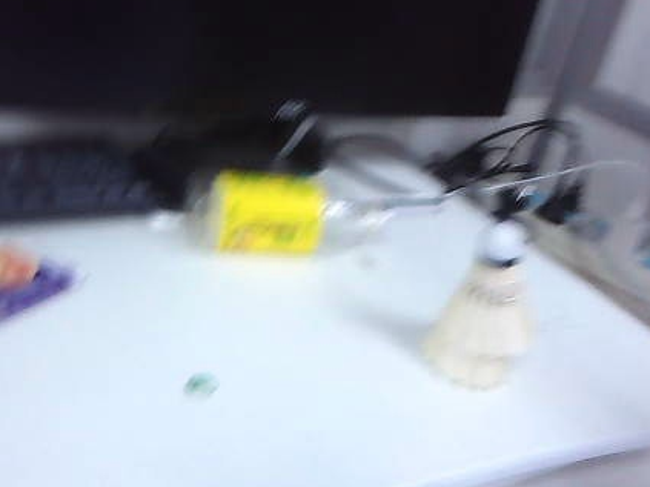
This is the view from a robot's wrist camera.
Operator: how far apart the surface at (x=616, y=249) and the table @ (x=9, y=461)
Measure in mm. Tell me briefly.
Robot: 664mm
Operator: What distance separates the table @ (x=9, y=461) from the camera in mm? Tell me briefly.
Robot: About 341mm.
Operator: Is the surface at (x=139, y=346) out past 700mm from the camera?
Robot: Nope.
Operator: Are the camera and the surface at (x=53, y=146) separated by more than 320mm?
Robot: Yep.
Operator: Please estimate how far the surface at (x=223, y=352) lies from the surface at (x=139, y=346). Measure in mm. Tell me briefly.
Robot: Estimated: 55mm.
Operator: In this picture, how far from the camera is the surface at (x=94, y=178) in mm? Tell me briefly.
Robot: Around 571mm.
